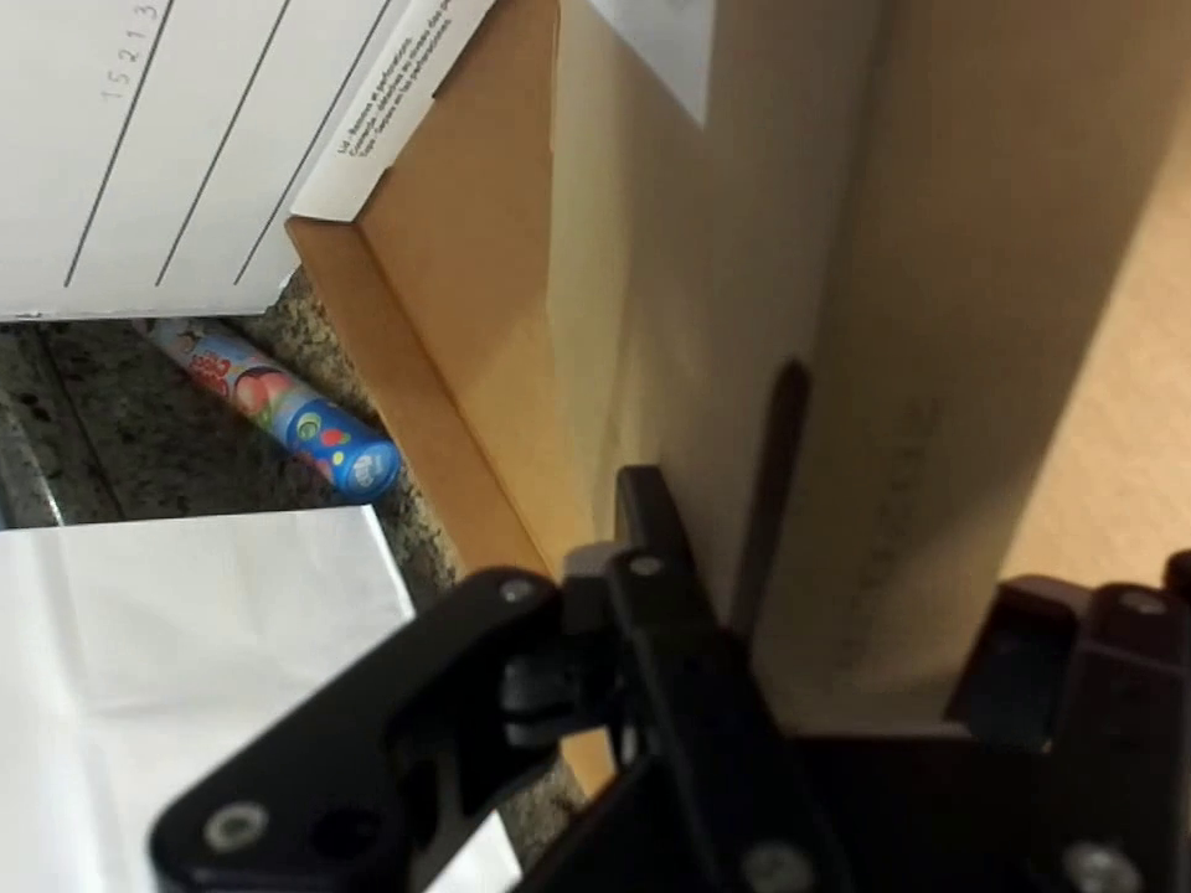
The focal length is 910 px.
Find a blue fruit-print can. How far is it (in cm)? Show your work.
Location: (283, 416)
Opposite edges: (254, 422), (292, 372)
Apparent span = √((292 − 254)² + (422 − 372)²) = 63 px
Real span ≈ 3.3 cm
Distance = focal length × real span / apparent span = 910 × 3.3 / 63 = 47.7 cm
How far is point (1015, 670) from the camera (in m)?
0.10
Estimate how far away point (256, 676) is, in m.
0.36
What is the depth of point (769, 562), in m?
0.09
